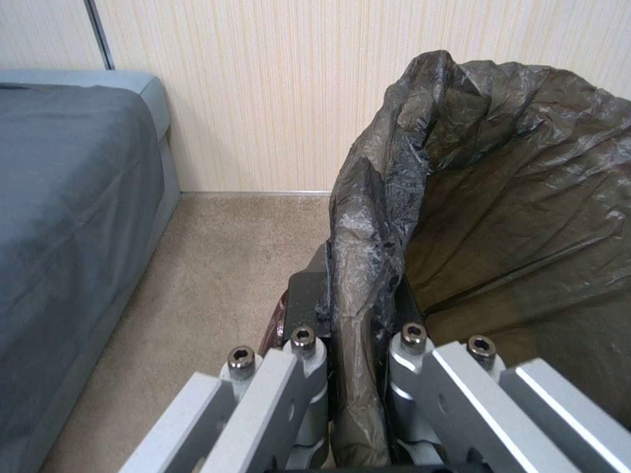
**Question:** The spot at pixel [305, 60] is how far from the camera?
(A) 1.637 m (B) 0.789 m
**Answer:** (B)

**Question:** Find the distance between the spot at pixel [374, 46] and the camera.
(A) 0.164 m (B) 0.355 m (C) 0.076 m (D) 0.766 m
**Answer:** (D)

**Question:** Depth to the spot at pixel [71, 63], please.
(A) 1.107 m (B) 0.780 m
**Answer:** (B)

**Question:** If you measured from the camera, would the spot at pixel [58, 311] or the spot at pixel [152, 314] be closer?
(A) the spot at pixel [152, 314] (B) the spot at pixel [58, 311]
**Answer:** (B)

**Question:** If I'm looking through this camera, how far away is the spot at pixel [116, 418]?
(A) 1.263 m (B) 0.594 m (C) 2.688 m (D) 0.279 m
**Answer:** (B)

